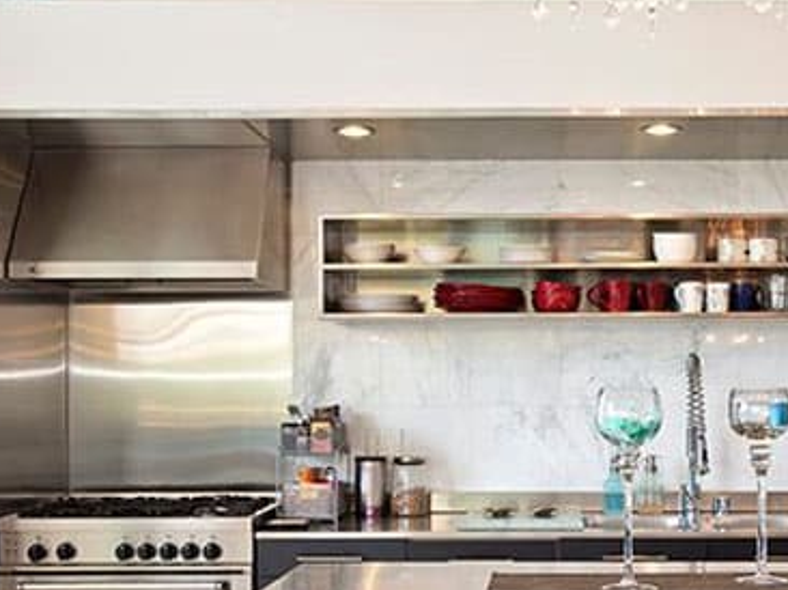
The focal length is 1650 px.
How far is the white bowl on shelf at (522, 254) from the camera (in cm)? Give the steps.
Opposite edges: (498, 253), (552, 253)
True size: about 19.3 cm
Size in pixels = 552 - 498 = 54 px
Distance = focal length * true size / size in pixels = 1650 * 19.3 / 54 = 589.7 cm
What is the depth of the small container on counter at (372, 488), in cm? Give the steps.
Opposite edges: (372, 455), (372, 521)
True size: about 22.9 cm
Size in pixels = 521 - 455 = 66 px
Distance = focal length * true size / size in pixels = 1650 * 22.9 / 66 = 572.5 cm
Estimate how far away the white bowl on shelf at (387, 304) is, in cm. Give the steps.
Opposite edges: (340, 301), (425, 304)
True size: about 29.5 cm
Size in pixels = sqrt((425 - 340)^2 + (304 - 301)^2) = 85 px
Distance = focal length * true size / size in pixels = 1650 * 29.5 / 85 = 572.6 cm
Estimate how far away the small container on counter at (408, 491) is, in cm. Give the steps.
Opposite edges: (410, 455), (410, 519)
True size: about 22.9 cm
Size in pixels = 519 - 455 = 64 px
Distance = focal length * true size / size in pixels = 1650 * 22.9 / 64 = 590.4 cm
